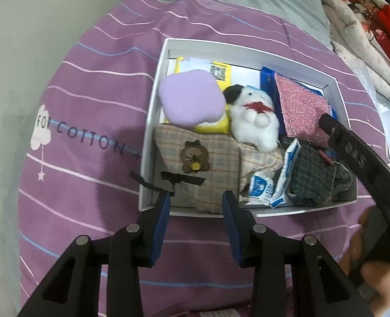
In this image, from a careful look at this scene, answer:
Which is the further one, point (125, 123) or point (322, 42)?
point (322, 42)

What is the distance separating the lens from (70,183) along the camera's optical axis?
0.135m

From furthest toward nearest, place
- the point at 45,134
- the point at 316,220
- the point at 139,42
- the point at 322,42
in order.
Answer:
the point at 322,42 → the point at 139,42 → the point at 316,220 → the point at 45,134

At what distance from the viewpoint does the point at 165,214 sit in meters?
0.100

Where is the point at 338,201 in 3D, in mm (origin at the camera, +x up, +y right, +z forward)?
(-56, 182, 160)

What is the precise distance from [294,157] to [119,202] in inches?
6.81

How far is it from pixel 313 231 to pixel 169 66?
258 mm

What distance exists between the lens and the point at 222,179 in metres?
0.139

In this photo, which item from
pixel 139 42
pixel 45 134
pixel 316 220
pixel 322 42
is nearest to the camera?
pixel 45 134

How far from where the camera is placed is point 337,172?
6.00 inches

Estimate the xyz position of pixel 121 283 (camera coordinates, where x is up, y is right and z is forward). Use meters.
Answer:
(-0.045, -0.026, 0.046)

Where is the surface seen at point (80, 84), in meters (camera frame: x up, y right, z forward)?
(0.087, -0.137, 0.161)

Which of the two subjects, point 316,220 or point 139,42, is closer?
point 316,220

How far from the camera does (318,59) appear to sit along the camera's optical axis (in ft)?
0.745

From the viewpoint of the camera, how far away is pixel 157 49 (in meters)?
0.185

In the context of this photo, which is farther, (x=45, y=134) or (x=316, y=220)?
(x=316, y=220)

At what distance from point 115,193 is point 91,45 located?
21.2 centimetres

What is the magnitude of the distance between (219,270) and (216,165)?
0.320 feet

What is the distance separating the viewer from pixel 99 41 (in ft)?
0.613

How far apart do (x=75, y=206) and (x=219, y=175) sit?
0.137m

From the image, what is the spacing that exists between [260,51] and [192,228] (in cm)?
22.2

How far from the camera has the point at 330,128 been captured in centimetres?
14.1

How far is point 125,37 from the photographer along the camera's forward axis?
19.7 cm
